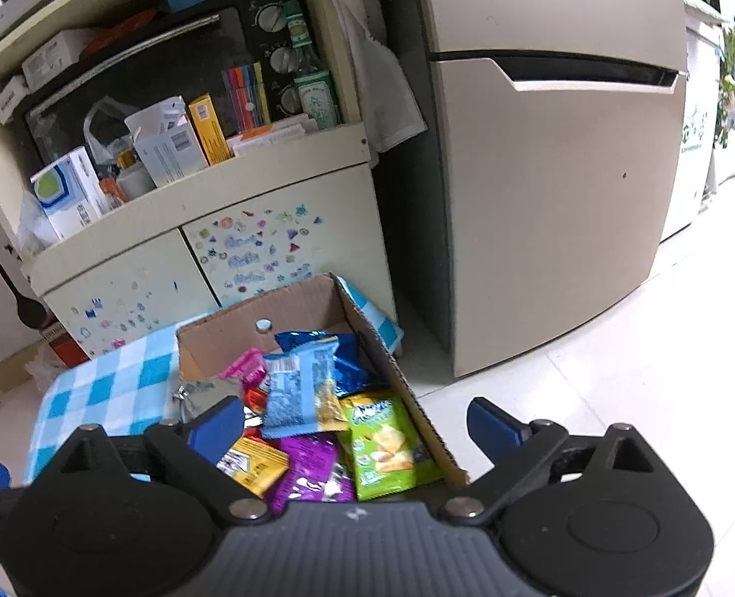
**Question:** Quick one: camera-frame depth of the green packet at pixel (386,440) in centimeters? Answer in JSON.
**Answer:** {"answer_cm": 26.8}

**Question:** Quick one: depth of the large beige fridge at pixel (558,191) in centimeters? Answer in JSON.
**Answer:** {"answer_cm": 45.4}

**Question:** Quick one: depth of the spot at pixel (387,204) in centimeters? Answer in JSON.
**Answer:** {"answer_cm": 69.4}

